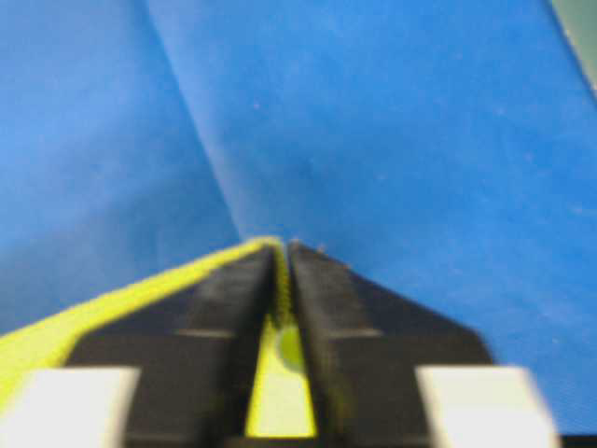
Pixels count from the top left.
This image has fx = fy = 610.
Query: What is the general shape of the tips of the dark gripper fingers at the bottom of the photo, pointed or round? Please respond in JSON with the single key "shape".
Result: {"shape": "pointed"}
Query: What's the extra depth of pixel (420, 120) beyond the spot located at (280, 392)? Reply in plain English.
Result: 4.3 centimeters.
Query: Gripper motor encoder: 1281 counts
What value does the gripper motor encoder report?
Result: The gripper motor encoder reports 1281 counts.
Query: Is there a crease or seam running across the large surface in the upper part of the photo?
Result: Yes, there is.
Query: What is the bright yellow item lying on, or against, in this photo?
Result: The yellow item is lying against a blue surface.
